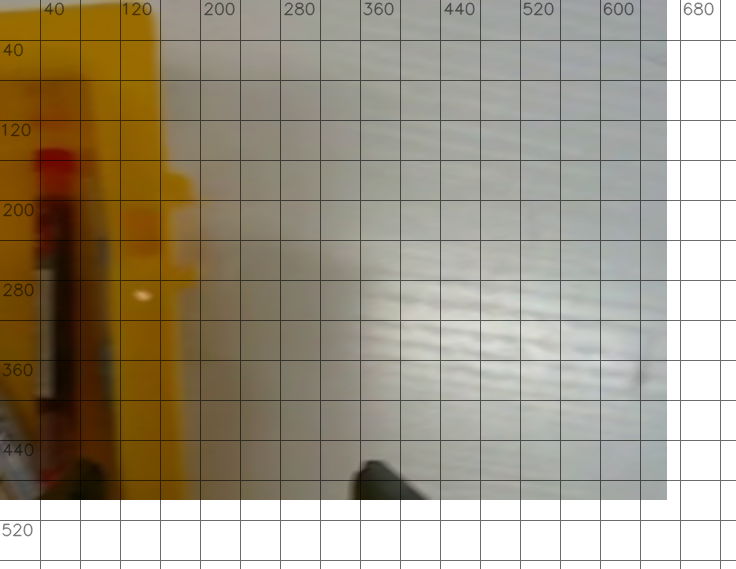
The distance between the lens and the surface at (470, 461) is 20 centimetres.
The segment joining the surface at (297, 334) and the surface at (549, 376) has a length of 6 centimetres.
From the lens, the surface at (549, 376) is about 21 centimetres away.
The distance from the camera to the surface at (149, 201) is 12 centimetres.
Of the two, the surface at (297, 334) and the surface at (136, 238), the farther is the surface at (297, 334).
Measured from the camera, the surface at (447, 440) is 20 centimetres away.
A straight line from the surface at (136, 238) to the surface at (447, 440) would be 11 centimetres long.
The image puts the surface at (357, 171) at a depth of 20 centimetres.
